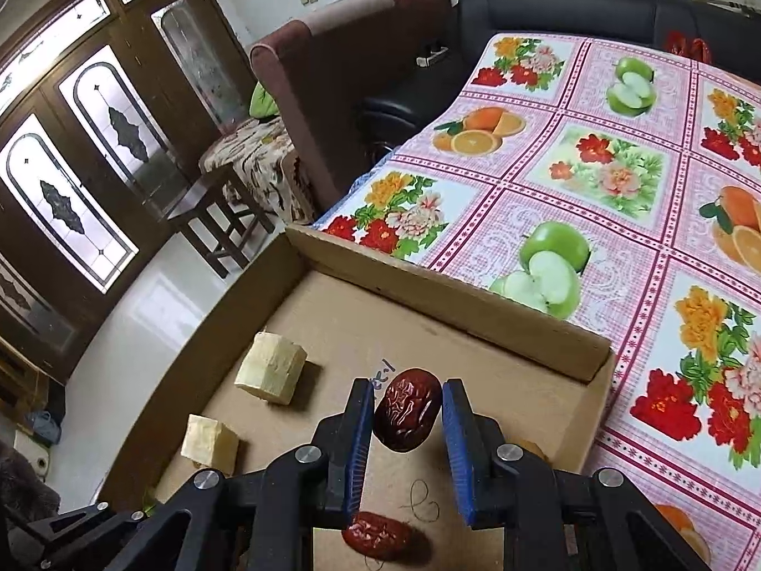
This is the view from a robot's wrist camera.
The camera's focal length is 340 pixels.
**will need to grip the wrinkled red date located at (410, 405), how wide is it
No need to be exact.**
2 cm

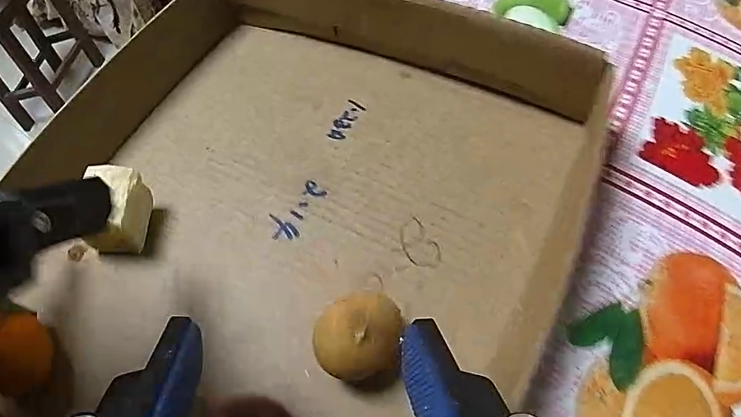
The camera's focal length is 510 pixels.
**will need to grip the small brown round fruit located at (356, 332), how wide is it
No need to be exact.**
3 cm

